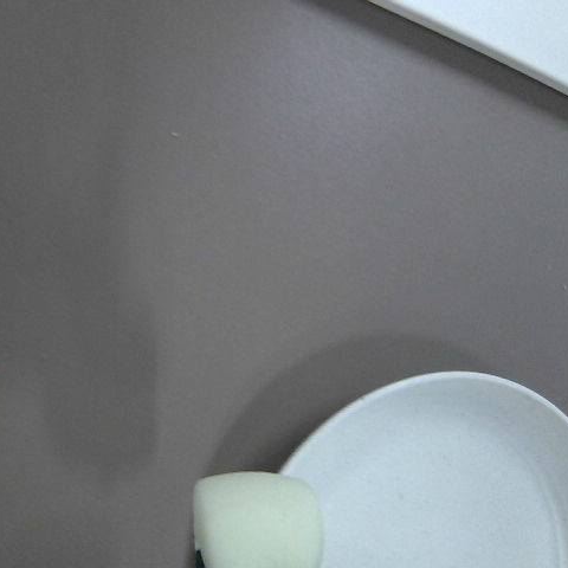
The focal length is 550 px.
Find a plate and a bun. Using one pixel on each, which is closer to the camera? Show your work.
Plate: pixel (451, 473), depth ~ 25.5 cm
Bun: pixel (258, 517), depth ~ 13.5 cm
Comparison: 13.5 < 25.5
Answer: bun
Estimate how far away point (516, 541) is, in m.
0.261
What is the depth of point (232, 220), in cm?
23.9
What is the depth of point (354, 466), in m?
0.235
